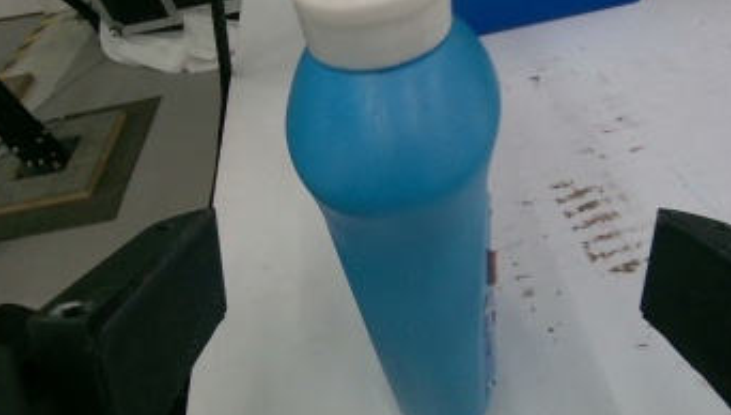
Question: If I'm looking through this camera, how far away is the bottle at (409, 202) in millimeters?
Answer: 95 millimeters

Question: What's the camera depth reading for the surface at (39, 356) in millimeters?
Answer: 59 millimeters

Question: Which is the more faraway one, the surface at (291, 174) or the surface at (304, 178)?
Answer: the surface at (291, 174)

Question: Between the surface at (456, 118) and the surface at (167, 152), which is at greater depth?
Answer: the surface at (167, 152)

